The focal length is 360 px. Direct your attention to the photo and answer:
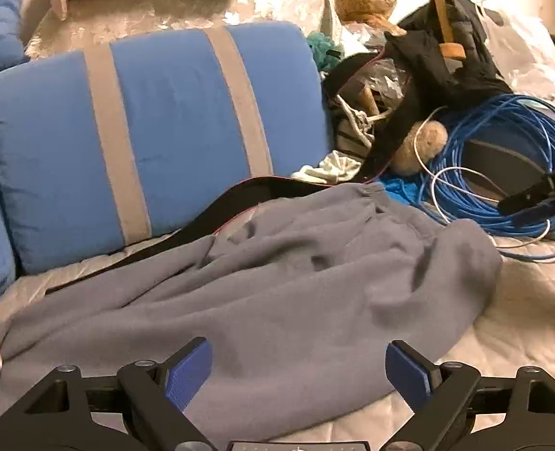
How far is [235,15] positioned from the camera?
668 millimetres

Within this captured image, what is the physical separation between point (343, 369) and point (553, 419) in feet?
0.682

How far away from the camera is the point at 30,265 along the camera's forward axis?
1.435 ft

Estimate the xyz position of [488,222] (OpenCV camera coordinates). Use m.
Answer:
(0.324, -0.012, 0.486)

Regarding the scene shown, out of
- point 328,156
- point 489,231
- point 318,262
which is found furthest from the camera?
point 328,156

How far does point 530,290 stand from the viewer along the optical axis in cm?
33.4

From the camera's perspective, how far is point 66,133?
0.442 meters

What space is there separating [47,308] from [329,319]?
0.289m

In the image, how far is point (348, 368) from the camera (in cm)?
25.0

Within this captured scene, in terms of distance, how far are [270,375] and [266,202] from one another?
1.165 feet

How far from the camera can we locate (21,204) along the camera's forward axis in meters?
0.417

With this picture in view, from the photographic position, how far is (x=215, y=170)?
21.97 inches

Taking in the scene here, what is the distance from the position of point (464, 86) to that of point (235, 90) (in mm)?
416

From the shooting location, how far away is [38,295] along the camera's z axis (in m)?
0.394

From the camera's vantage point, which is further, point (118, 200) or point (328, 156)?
point (328, 156)

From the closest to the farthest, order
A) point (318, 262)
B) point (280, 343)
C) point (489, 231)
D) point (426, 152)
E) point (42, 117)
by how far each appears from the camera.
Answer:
1. point (280, 343)
2. point (318, 262)
3. point (42, 117)
4. point (489, 231)
5. point (426, 152)

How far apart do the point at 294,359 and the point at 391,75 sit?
585mm

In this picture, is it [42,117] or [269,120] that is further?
[269,120]

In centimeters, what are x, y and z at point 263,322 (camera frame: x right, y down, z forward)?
(-1.2, 8.1, 29.2)

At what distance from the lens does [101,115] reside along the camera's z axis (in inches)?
18.37

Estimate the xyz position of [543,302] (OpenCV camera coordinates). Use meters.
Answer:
(0.297, 0.078, 0.314)

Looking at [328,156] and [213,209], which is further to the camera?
[328,156]

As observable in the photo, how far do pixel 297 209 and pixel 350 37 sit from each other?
42.8 cm
